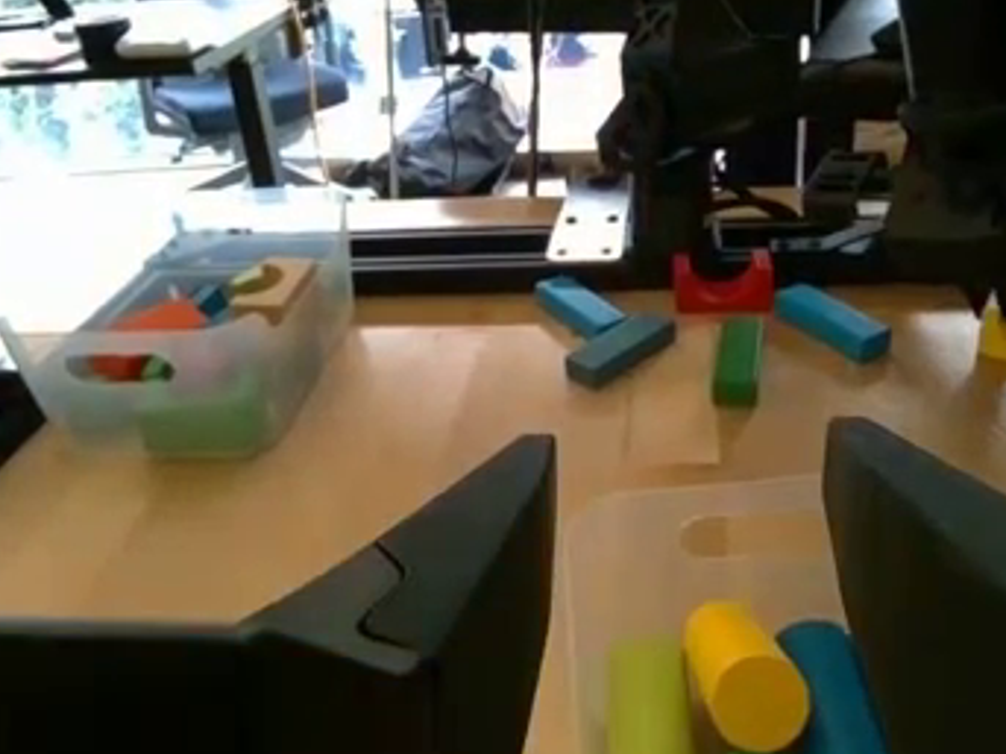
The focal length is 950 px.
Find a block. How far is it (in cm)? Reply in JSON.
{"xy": [828, 321], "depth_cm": 55.8}
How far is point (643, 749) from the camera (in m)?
0.29
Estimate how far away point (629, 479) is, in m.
0.47
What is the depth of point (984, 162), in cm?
44.7
